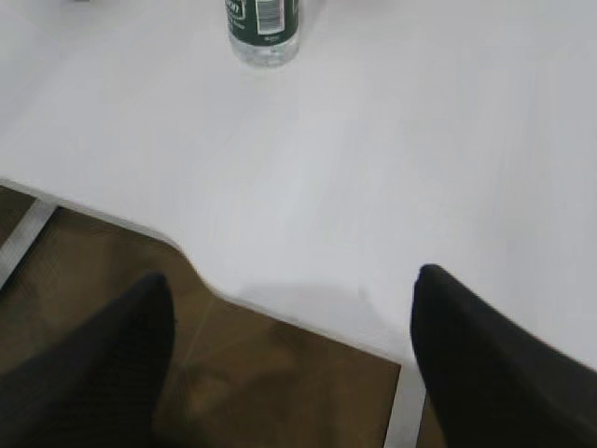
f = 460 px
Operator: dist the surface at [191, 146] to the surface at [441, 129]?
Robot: ~0.178 m
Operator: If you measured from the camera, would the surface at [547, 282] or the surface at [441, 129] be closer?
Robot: The surface at [547, 282]
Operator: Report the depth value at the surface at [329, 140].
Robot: ~0.324 m
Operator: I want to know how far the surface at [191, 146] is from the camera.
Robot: ~0.320 m
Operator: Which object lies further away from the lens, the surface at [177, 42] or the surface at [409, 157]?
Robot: The surface at [177, 42]
